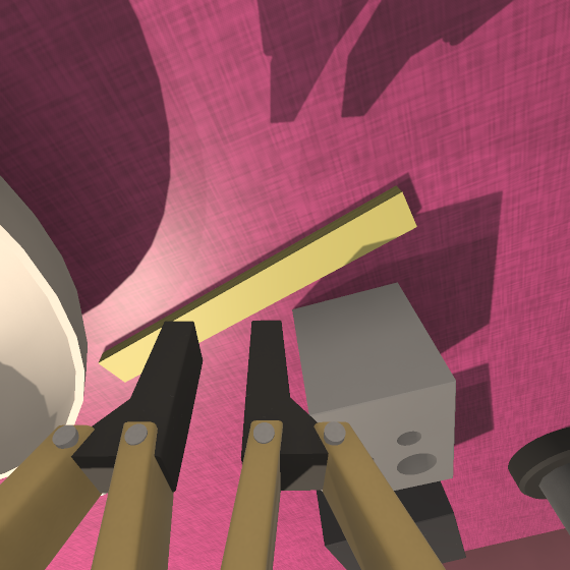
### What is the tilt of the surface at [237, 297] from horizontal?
Around 0°.

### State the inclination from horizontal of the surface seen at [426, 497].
Around 90°.

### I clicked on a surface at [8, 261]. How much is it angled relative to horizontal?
Around 12°.

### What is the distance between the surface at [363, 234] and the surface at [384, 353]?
Around 6 cm.

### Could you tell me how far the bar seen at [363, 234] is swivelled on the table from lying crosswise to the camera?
Around 31°.

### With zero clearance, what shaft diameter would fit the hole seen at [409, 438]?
Around 1 cm.

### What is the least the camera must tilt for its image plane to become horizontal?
Around 36°.

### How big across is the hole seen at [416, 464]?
Around 2 cm.

